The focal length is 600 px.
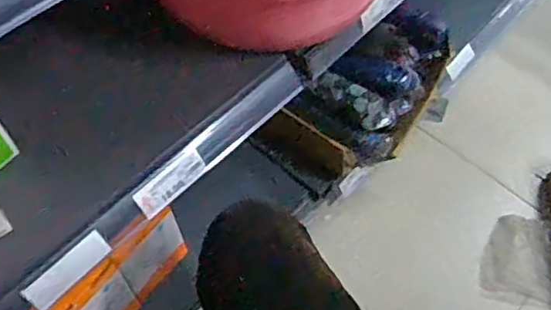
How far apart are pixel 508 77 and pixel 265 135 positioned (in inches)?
22.68

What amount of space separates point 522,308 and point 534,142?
13.78 inches

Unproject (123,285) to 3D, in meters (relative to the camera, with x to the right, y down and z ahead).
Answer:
(-0.204, 0.177, 0.860)

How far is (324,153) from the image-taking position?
1.022 m

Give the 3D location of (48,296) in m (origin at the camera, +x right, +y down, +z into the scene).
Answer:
(-0.231, 0.144, 0.655)

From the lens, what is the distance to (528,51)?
1407 mm

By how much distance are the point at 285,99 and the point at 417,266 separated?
559 millimetres

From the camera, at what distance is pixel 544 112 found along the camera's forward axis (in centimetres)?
126.2

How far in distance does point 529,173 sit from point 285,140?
54.7 centimetres

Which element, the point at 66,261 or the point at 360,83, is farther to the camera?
the point at 360,83

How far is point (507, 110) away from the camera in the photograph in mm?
1243

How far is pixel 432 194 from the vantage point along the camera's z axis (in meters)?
1.159

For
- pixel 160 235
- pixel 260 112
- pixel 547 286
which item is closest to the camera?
pixel 260 112

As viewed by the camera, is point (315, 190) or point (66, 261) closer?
point (66, 261)

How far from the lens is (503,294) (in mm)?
1133

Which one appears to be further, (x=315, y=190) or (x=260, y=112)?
(x=315, y=190)

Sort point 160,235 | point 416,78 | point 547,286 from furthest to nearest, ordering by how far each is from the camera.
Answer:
point 547,286, point 416,78, point 160,235

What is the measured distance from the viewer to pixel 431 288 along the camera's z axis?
1.189m

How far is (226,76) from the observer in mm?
817

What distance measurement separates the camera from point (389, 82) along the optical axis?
3.235 ft

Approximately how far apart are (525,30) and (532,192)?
449 millimetres

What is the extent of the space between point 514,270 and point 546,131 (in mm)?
330

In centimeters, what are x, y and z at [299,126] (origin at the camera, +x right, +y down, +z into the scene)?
(4.2, -4.8, 101.3)
